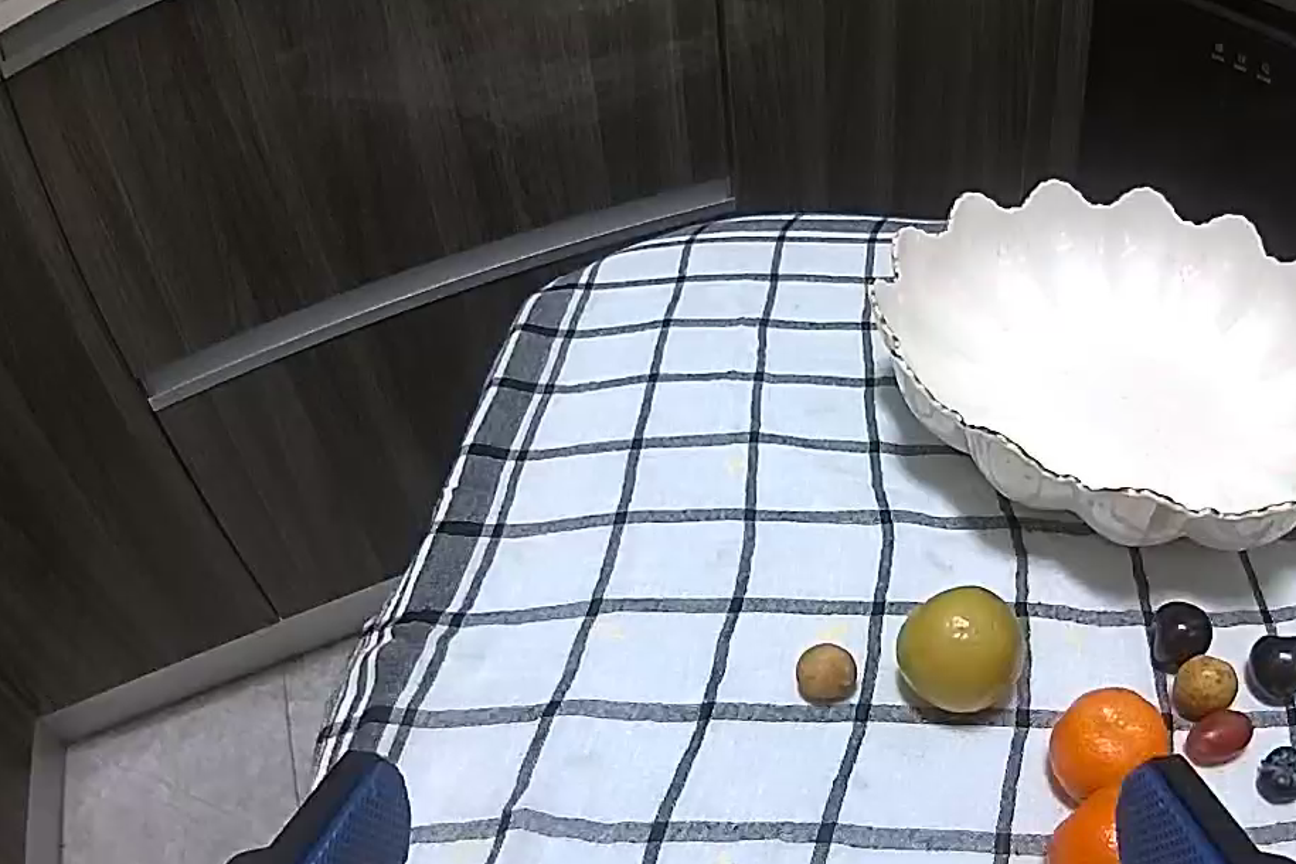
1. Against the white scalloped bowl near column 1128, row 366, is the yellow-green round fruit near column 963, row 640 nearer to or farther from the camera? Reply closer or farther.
closer
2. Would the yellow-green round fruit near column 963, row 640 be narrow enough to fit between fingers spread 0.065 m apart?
Yep.
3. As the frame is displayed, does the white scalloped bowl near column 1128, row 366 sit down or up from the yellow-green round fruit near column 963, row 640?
up
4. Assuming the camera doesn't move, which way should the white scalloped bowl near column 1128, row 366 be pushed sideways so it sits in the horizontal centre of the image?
left
